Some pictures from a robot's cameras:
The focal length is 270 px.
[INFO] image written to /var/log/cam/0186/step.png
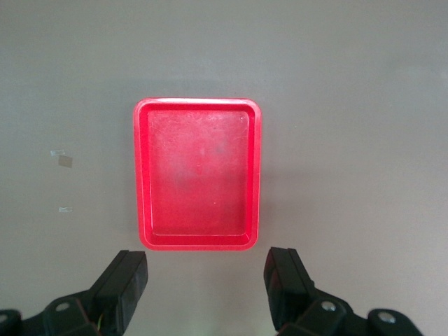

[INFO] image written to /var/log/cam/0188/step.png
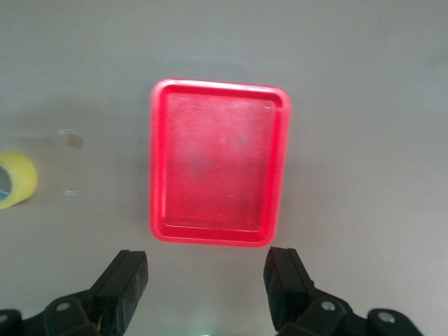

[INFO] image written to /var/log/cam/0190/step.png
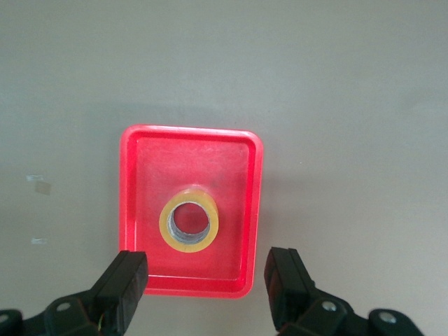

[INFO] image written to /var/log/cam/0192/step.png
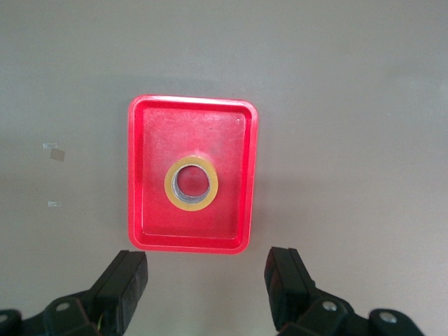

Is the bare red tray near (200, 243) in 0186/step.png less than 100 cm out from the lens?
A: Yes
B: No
A
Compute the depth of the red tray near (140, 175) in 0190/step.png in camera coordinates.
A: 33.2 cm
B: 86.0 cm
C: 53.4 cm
C
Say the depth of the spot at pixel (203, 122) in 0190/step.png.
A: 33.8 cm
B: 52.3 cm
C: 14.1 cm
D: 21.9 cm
B
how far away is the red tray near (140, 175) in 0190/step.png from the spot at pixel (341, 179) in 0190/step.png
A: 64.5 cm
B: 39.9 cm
B
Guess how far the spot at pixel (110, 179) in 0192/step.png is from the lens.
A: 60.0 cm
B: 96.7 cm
A
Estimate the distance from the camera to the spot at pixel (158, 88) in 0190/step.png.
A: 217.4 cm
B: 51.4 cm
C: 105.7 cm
B
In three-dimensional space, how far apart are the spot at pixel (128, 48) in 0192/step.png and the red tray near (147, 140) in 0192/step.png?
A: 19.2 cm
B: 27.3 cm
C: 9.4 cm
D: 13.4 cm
A
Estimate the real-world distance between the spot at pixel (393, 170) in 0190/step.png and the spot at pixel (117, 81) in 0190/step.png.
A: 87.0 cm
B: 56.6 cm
B
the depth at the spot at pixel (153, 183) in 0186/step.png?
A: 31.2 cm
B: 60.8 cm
B
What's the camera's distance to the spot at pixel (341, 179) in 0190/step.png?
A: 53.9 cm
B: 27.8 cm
A
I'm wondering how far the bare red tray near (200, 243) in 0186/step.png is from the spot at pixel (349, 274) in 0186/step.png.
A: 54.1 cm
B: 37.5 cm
B
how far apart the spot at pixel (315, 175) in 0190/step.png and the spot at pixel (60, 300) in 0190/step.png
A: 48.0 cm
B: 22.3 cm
A
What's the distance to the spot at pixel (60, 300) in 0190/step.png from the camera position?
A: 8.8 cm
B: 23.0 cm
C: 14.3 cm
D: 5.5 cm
C
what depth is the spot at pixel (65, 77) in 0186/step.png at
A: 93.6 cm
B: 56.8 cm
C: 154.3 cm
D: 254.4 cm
B
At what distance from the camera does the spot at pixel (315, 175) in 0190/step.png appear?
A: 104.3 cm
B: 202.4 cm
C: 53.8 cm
C
